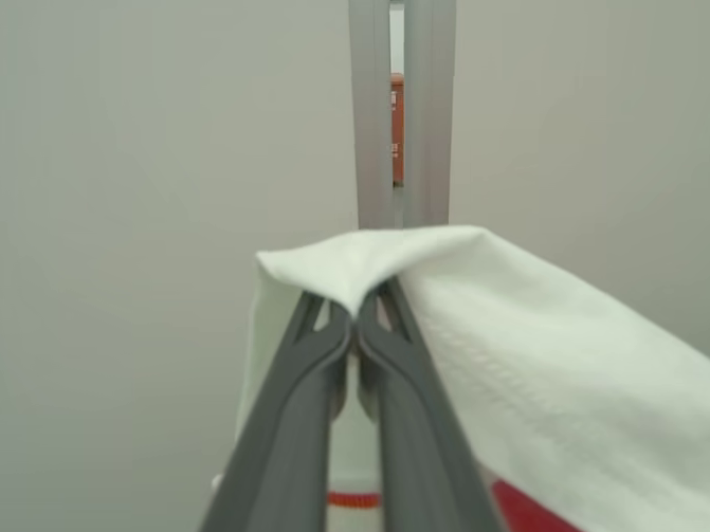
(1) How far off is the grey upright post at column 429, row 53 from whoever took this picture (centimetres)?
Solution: 37.6
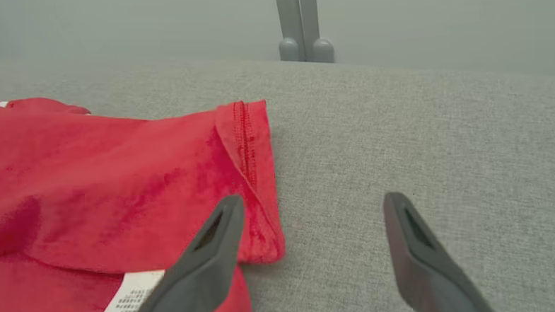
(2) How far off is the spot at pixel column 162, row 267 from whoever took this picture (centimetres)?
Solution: 17.0
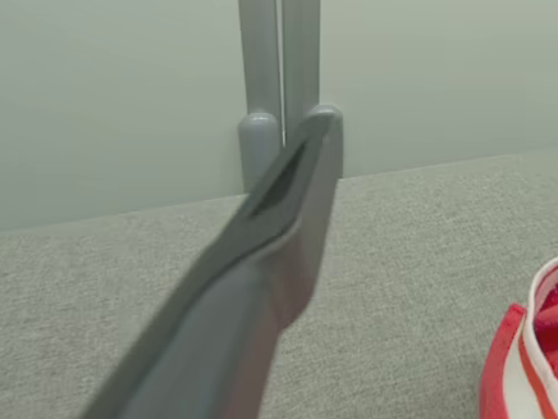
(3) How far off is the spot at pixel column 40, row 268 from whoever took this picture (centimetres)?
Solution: 34.0
